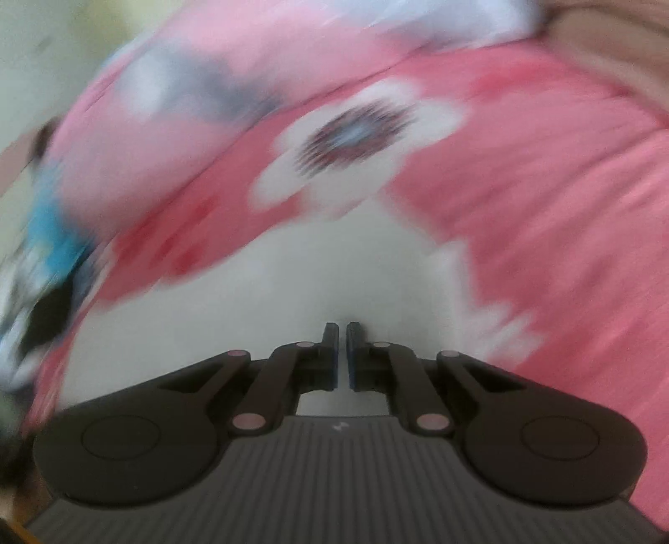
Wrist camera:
how far away is the surface at x=347, y=47 from the surface at x=392, y=196
No need to be exact.
Answer:
25 centimetres
Nearer to camera: the surface at x=486, y=93, or the surface at x=392, y=196?
Answer:
the surface at x=392, y=196
Compare the depth of the surface at x=244, y=358 and the surface at x=335, y=55. Which is farther?
Answer:
the surface at x=335, y=55
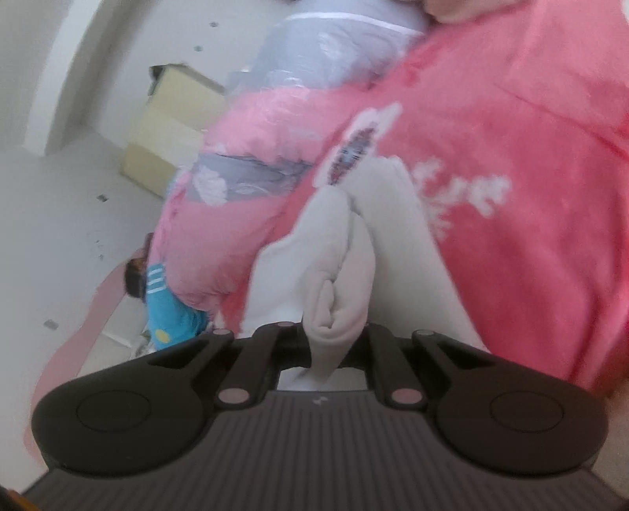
how far away is the surface at x=224, y=349 from the surface at x=313, y=48
No need to be exact.
Answer:
55 centimetres
Nearer to camera: the surface at x=313, y=48, or the surface at x=224, y=349?
Answer:
the surface at x=224, y=349
Compare the depth of the surface at x=144, y=86 and the surface at x=220, y=126. Which is farther?
Answer:
the surface at x=144, y=86
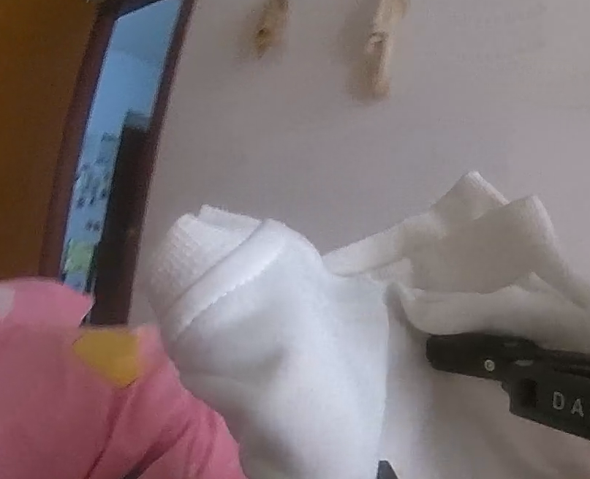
how far away is the surface at x=523, y=44 from the surface at x=137, y=372
No need to be exact.
Answer:
111 centimetres
Nearer to camera: the surface at x=136, y=244, or the surface at x=104, y=148?
Answer:
the surface at x=136, y=244
Compare the depth of the surface at x=115, y=140 and the surface at x=275, y=12. Which is farther?
Answer:
the surface at x=115, y=140
